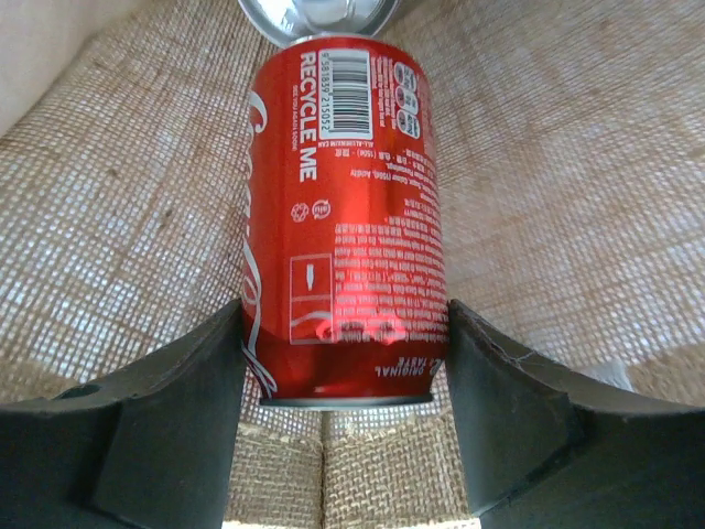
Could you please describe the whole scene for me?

A red Coca-Cola can with white lettering and a barcode is held upside down between dark gripper fingers. Behind it is coarse, tan woven fabric that looks like burlap. A shiny silver round object, which looks like the end of another can, is partly visible at the top edge.

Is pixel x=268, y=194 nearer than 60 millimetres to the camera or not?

No

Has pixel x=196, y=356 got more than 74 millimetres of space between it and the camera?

Yes

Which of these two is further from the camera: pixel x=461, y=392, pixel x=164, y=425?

Pixel x=461, y=392

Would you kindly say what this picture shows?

The picture shows a gripper holding a red Coca-Cola can in front of coarse, tan woven fabric.

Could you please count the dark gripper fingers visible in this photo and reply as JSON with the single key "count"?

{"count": 2}

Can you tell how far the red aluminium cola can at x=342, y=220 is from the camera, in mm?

118 millimetres

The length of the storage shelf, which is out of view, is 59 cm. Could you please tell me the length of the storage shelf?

It is 59 cm.

